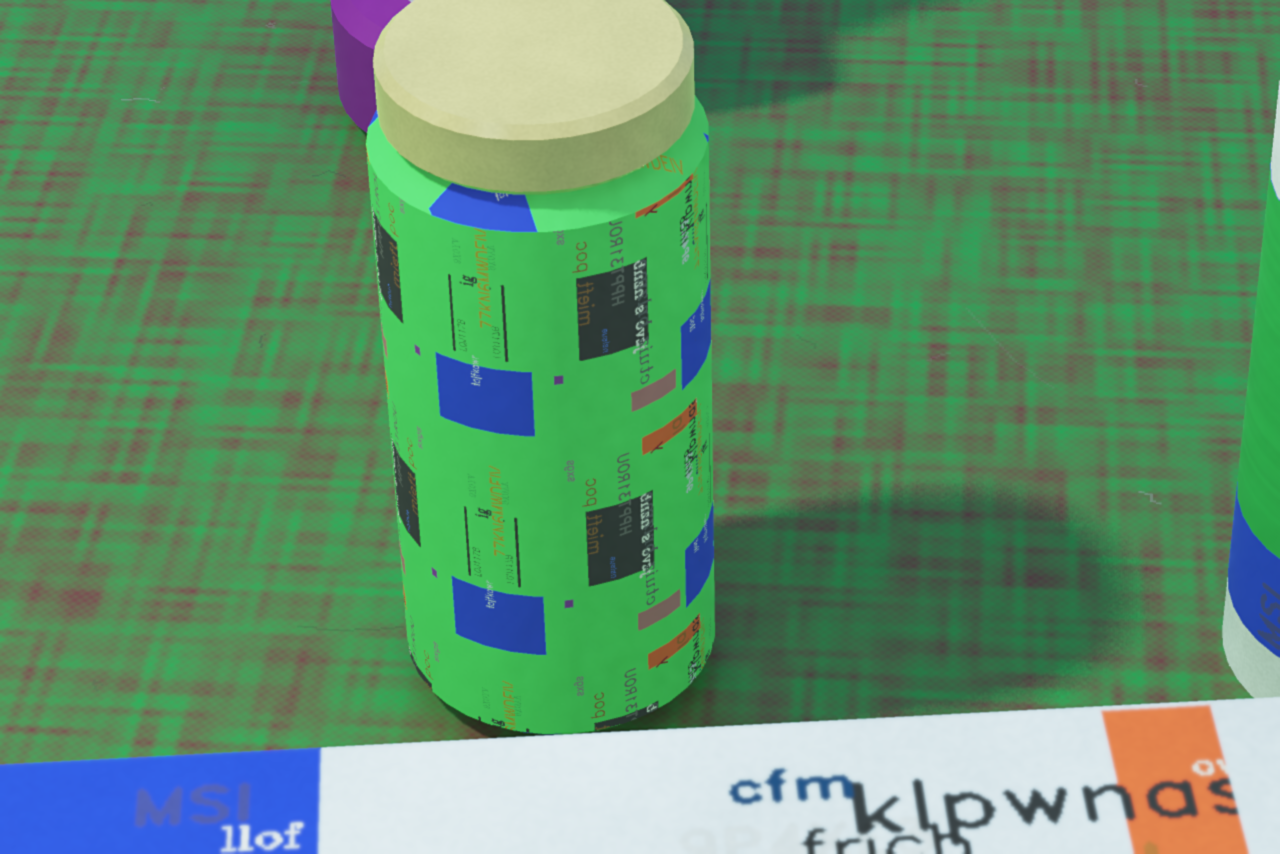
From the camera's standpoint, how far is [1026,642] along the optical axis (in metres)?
0.740

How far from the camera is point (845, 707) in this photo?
725 millimetres

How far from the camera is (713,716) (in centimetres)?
72.4

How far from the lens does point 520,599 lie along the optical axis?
691mm

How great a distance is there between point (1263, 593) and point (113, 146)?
0.334m

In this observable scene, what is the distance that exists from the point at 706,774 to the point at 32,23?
66.9 centimetres

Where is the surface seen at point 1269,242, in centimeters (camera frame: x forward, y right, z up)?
(67.1, 11.9, 3.5)

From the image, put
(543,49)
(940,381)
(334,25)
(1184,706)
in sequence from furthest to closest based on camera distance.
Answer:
1. (334,25)
2. (940,381)
3. (543,49)
4. (1184,706)

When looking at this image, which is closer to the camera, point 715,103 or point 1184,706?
point 1184,706

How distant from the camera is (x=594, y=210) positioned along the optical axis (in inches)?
25.13

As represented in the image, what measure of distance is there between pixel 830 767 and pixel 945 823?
0.47 inches

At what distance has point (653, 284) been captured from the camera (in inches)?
25.73

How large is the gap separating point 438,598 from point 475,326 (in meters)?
0.073

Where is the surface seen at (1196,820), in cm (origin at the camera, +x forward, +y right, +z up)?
(30.3, 4.7, -3.3)

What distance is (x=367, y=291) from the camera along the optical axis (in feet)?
2.766

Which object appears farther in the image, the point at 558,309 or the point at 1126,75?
the point at 1126,75

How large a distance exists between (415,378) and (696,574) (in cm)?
7.6

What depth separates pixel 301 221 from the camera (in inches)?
34.12

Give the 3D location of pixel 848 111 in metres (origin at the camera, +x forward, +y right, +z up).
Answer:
(0.900, 0.053, 0.080)

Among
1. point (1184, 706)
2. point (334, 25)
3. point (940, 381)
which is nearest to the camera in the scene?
point (1184, 706)

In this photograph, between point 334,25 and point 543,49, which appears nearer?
point 543,49

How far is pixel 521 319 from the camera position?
2.128 feet

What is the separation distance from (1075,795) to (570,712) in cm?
40.7
